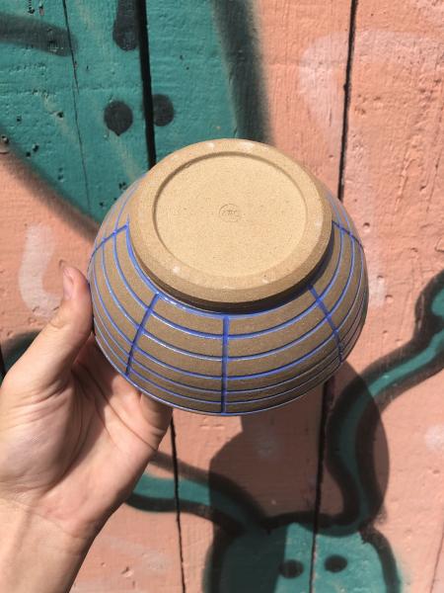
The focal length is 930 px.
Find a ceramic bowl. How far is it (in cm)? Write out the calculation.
Pixel: (228, 280)
Edge pixels: (94, 301), (364, 258)
Apparent span = sqrt((364 - 94)^2 + (301 - 258)^2) = 273 px
True span ≈ 15.2 cm
Distance from the camera = focal length * true span / apparent span = 930 * 15.2 / 273 = 51.8 cm
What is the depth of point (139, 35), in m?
0.617
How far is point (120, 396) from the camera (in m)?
0.692
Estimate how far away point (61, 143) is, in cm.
64.7
